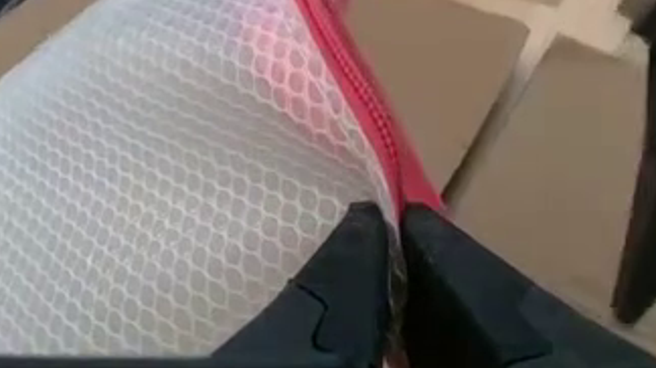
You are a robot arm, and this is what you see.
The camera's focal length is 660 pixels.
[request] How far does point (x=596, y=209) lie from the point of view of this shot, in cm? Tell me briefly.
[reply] Seen from the camera, point (x=596, y=209) lies at a depth of 29 centimeters.
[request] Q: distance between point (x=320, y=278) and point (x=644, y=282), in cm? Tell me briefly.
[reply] distance from point (x=320, y=278) to point (x=644, y=282) is roughly 11 centimeters
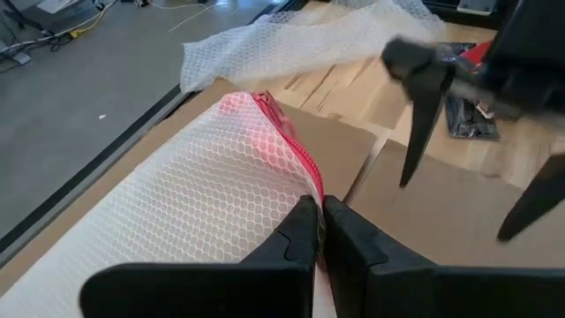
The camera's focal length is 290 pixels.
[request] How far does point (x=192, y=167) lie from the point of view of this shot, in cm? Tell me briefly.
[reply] Seen from the camera, point (x=192, y=167) lies at a depth of 16 centimeters.
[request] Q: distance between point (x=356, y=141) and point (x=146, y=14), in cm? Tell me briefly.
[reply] distance from point (x=356, y=141) to point (x=146, y=14) is roughly 307 centimeters
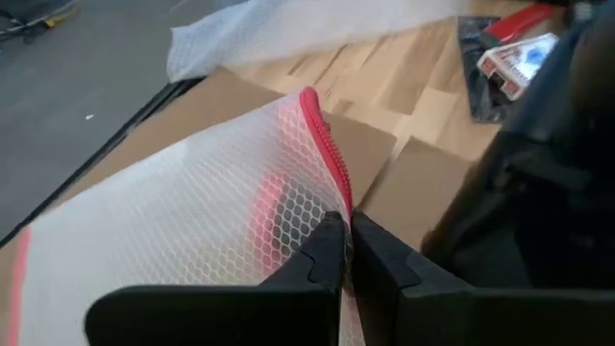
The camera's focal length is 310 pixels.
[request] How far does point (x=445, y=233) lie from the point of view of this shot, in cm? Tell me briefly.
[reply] Seen from the camera, point (x=445, y=233) lies at a depth of 13 centimeters.
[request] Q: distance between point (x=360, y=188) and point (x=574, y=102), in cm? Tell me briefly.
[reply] distance from point (x=360, y=188) to point (x=574, y=102) is roughly 21 centimeters
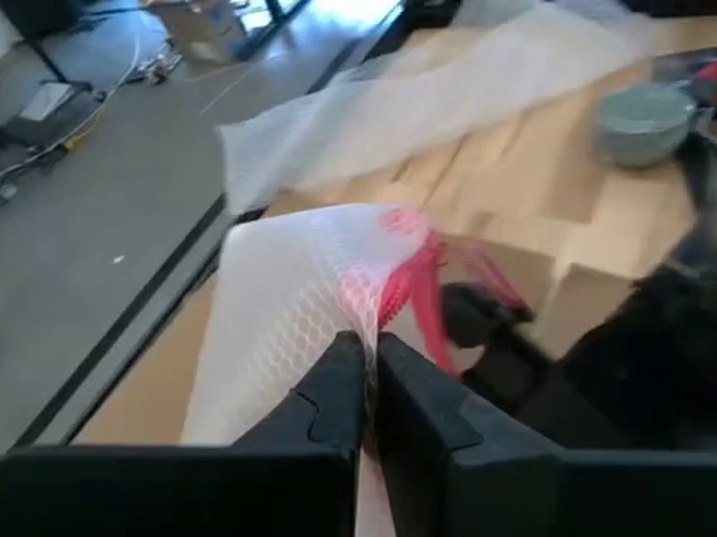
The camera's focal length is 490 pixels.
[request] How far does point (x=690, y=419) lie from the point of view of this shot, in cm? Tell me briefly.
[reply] Seen from the camera, point (x=690, y=419) lies at a depth of 16 centimeters.
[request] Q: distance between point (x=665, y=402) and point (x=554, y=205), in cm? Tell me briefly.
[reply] distance from point (x=665, y=402) to point (x=554, y=205) is roughly 25 centimeters
